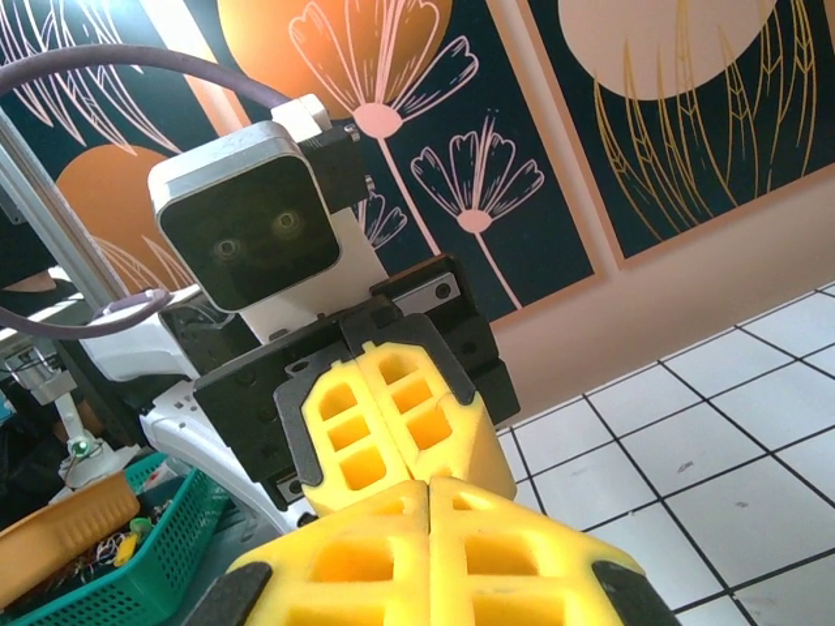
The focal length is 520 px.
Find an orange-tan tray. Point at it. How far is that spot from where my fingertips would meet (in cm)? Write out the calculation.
Where the fingertips would meet: pixel (428, 508), depth ≈ 9.3 cm
Orange-tan tray: pixel (52, 535), depth ≈ 58.7 cm
Ahead = object depth − fingertip depth = 58.7 − 9.3 = 49.4 cm
Right of the fingertips ≈ -42.2 cm
Down from the fingertips ≈ 21.5 cm
Straight-line distance = √(ahead² + right² + down²) = √(49.4² + (-42.2)² + 21.5²) = 68.4 cm
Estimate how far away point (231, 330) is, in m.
0.272
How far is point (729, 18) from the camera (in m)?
0.595
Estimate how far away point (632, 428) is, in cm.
54.9
